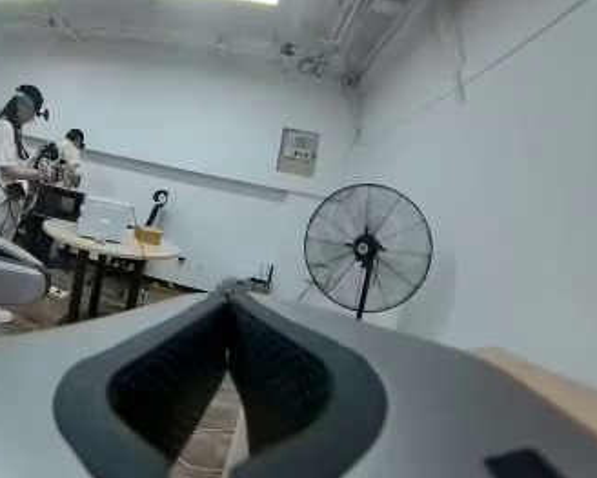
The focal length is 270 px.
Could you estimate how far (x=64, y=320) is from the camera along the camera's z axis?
1.60m

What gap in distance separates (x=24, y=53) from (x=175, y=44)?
99.64 inches

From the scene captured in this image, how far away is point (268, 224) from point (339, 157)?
46.35 inches

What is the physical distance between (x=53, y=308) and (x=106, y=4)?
343.8cm

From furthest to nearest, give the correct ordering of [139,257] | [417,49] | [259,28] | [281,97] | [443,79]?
1. [281,97]
2. [259,28]
3. [417,49]
4. [443,79]
5. [139,257]

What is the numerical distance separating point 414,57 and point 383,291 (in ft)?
6.26

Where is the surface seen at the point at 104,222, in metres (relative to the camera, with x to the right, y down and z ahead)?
(-1.115, -0.039, 1.362)

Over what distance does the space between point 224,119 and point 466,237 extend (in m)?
2.67

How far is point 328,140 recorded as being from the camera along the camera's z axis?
322.1 centimetres

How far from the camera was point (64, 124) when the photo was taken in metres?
2.47

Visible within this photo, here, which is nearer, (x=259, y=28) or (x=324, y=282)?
(x=324, y=282)

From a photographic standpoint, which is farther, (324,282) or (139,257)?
(324,282)

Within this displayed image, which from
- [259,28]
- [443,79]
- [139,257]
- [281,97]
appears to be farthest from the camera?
[281,97]

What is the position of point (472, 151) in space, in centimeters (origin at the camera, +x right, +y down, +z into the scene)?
(104.6, -44.6, 151.4)

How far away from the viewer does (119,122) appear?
104.09 inches

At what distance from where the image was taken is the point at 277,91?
118.28 inches

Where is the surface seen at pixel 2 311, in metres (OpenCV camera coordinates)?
(-1.925, 0.681, 1.262)

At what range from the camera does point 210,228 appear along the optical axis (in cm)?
311.8

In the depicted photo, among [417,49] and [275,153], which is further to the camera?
[275,153]

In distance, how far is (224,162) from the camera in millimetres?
3010

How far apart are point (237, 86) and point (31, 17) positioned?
324.8 centimetres

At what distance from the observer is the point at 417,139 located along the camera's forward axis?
2055 mm

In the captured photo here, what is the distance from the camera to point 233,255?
10.522 feet
